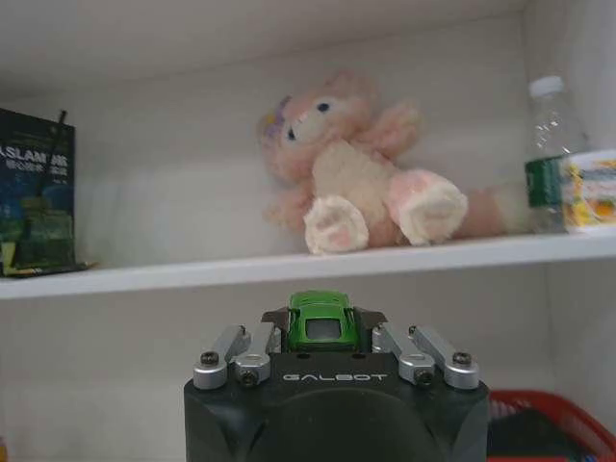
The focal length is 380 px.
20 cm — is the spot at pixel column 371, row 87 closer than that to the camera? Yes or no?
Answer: No
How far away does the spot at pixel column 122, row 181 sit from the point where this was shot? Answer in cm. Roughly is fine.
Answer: Close to 66 cm.
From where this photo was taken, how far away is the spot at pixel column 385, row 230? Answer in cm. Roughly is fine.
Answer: Its depth is about 46 cm.
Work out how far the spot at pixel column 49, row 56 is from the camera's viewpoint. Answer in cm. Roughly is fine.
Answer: The spot at pixel column 49, row 56 sits about 55 cm away.
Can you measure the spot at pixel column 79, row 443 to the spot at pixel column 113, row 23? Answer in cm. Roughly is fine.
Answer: Around 71 cm.
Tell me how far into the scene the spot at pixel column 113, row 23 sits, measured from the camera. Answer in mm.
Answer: Its depth is about 487 mm.
